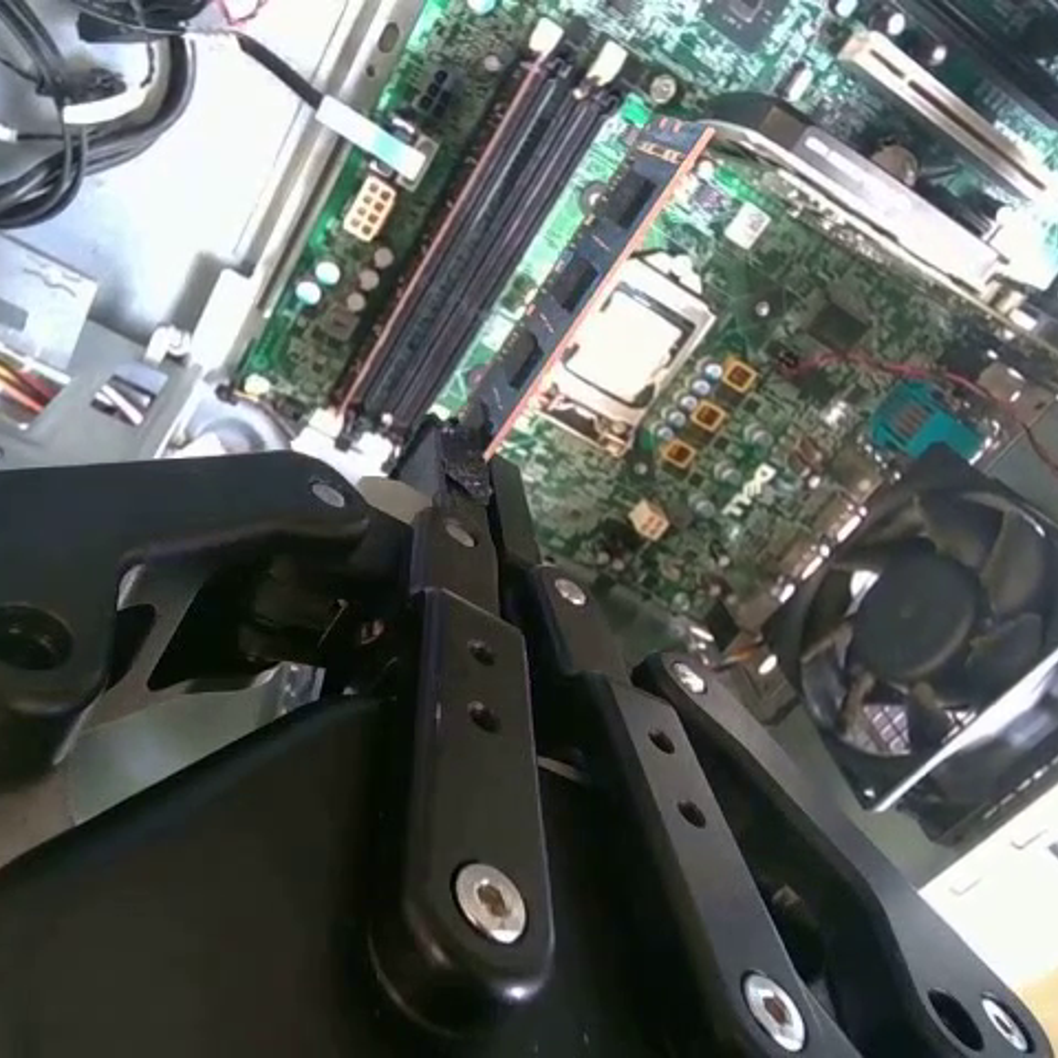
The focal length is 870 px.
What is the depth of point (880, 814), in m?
0.273
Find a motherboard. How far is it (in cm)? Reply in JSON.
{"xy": [719, 252], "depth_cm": 31.0}
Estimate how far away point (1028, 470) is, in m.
0.287
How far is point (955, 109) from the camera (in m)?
0.277
